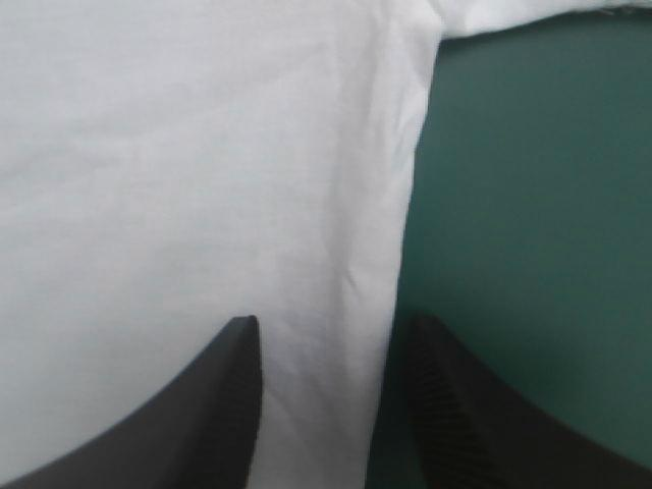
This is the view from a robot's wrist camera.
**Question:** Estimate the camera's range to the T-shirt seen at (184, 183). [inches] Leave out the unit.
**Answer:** 5.1

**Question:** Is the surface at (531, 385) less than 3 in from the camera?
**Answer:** No.

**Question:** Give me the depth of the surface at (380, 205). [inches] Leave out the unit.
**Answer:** 5.0

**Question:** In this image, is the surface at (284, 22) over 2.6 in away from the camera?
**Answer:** Yes.

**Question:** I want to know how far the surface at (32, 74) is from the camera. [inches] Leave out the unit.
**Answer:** 5.2

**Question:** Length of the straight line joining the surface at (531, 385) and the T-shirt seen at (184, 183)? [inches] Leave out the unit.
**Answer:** 3.9

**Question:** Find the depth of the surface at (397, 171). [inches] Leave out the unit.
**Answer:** 5.0

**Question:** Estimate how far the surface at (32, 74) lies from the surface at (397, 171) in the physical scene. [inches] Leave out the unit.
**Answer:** 3.9

